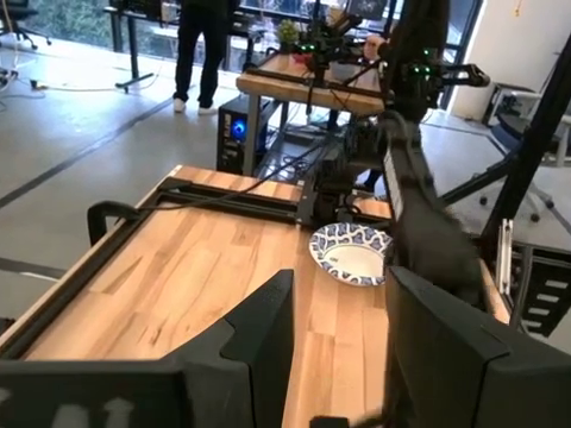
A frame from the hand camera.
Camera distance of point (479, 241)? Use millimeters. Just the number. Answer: 828
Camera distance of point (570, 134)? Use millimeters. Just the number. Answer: 2645
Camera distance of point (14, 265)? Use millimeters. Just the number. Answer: 1864
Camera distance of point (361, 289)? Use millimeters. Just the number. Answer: 697
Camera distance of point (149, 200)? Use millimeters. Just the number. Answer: 844
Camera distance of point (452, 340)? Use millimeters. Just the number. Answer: 66
